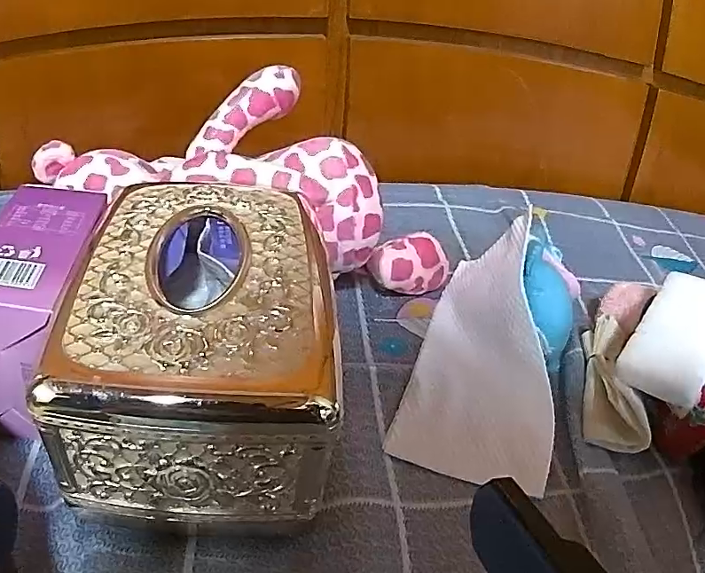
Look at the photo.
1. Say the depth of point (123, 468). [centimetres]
18.7 centimetres
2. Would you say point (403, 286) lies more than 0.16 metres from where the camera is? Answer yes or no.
yes
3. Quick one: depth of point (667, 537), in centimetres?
24.7 centimetres
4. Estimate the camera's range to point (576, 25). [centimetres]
50.2 centimetres
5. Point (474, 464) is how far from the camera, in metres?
0.280 metres
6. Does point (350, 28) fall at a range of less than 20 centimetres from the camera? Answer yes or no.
no
